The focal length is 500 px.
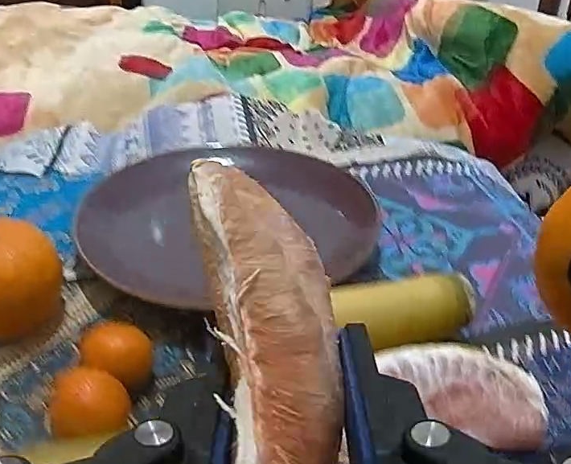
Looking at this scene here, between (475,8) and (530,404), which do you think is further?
(475,8)

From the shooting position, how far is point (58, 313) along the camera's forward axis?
10.02 inches

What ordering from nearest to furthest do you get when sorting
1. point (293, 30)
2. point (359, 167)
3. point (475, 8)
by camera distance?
point (359, 167)
point (475, 8)
point (293, 30)

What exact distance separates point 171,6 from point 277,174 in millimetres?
1893

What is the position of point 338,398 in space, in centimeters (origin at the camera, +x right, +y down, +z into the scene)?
(1.1, 3.5, 10.0)

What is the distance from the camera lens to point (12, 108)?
558 millimetres

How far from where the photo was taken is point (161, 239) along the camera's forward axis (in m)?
0.309

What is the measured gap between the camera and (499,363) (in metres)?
0.214

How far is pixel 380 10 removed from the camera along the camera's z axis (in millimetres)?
983

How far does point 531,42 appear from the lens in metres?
0.663

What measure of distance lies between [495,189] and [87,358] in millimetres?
345

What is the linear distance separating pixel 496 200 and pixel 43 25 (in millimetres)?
795

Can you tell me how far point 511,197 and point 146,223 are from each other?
29.4cm

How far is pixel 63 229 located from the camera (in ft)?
1.044

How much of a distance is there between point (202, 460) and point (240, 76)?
71.7cm

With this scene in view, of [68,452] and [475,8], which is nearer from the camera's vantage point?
[68,452]

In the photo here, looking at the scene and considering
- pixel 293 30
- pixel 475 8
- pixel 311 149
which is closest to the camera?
pixel 311 149

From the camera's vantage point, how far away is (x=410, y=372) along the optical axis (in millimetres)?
206

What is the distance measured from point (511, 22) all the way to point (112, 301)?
749 millimetres

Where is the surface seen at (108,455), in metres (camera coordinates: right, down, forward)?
(-0.029, 0.037, 0.073)

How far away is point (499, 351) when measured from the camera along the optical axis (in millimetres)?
248

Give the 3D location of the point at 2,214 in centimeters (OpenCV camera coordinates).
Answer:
(-21.1, -1.2, 32.6)

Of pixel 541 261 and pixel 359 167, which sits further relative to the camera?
pixel 359 167
